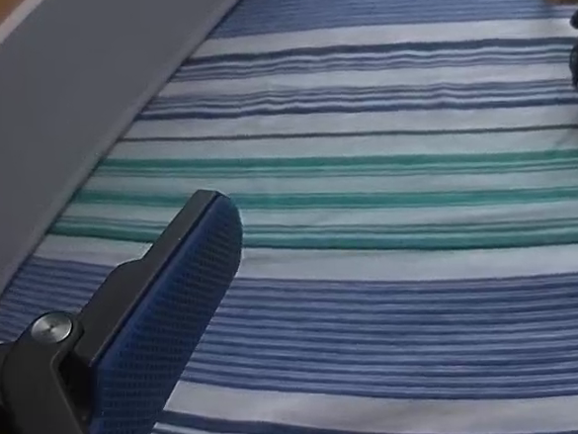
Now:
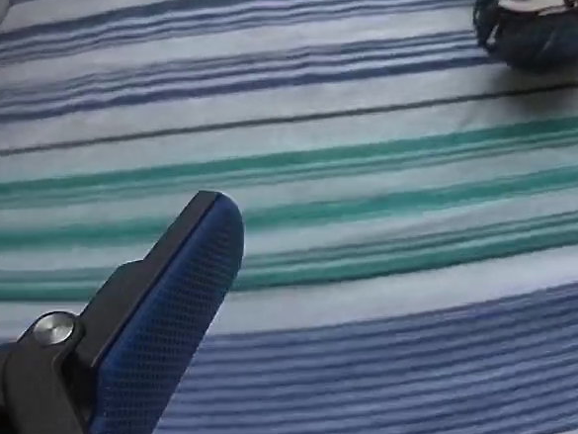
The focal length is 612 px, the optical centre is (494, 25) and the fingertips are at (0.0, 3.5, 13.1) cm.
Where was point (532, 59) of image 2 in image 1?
out of view
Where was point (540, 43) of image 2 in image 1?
out of view
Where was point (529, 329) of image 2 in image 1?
out of view
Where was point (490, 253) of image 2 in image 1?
[564, 240]
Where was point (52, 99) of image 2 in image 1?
[231, 106]
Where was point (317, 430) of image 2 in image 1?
[399, 361]
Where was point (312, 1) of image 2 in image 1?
[447, 53]
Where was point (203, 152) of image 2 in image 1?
[348, 150]
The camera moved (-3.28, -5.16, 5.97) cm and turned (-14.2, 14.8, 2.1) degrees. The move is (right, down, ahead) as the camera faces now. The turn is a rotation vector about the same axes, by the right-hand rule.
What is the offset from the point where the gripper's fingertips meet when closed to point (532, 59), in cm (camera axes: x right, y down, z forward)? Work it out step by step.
In image 1: out of view, so can't triangulate
Estimated depth ≈ 23.4 cm
Right of the camera = (x - centre x) * depth / focal length = (532 - 494) * 23.4 / 612 = 1.5 cm
Down from the camera = (y - centre y) * depth / focal length = (59 - 25) * 23.4 / 612 = 1.3 cm
From the fingertips = (right, down, depth) - fingertips = (1.5, 1.3, 23.4) - (0.0, 3.5, 13.1) = (1.5, -2.2, 10.3) cm
Is that point where the fingertips would close? no
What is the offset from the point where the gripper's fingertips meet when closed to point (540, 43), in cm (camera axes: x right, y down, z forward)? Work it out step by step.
In image 1: out of view, so can't triangulate
Estimated depth ≈ 22.8 cm
Right of the camera = (x - centre x) * depth / focal length = (540 - 494) * 22.8 / 612 = 1.7 cm
Down from the camera = (y - centre y) * depth / focal length = (43 - 25) * 22.8 / 612 = 0.7 cm
From the fingertips = (right, down, depth) - fingertips = (1.7, 0.7, 22.8) - (0.0, 3.5, 13.1) = (1.7, -2.8, 9.7) cm
Is that point where the fingertips would close? no
